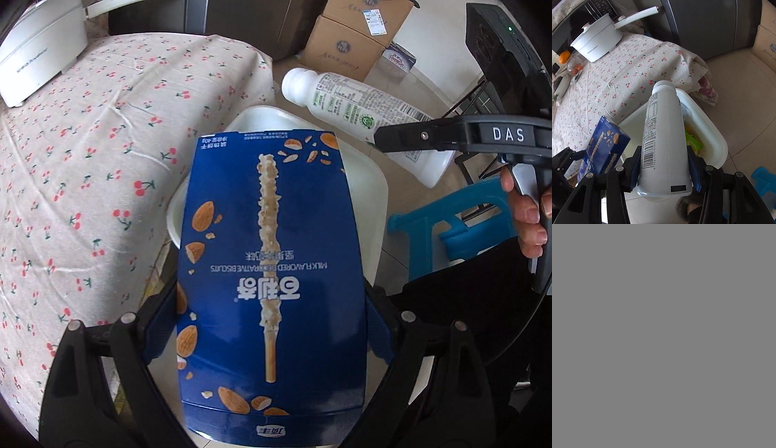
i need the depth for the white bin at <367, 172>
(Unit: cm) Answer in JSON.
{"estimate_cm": 27.7}

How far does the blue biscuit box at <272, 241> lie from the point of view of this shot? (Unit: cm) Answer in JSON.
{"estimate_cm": 9.0}

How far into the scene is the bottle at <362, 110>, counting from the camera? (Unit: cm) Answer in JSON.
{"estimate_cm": 12.9}

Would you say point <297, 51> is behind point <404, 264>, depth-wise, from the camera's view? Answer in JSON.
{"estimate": true}

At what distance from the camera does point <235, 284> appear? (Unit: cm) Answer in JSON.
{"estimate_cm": 8.4}

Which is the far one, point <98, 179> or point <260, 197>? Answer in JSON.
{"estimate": "point <98, 179>"}

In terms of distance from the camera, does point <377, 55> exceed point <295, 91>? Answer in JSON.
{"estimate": true}

